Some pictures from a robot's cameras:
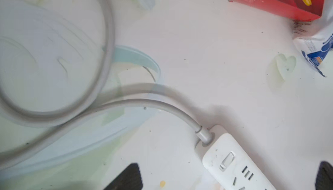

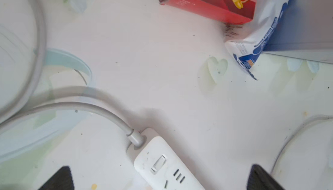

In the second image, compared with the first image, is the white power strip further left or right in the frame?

Left

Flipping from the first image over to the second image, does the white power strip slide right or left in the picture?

Left

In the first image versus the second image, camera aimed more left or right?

Left

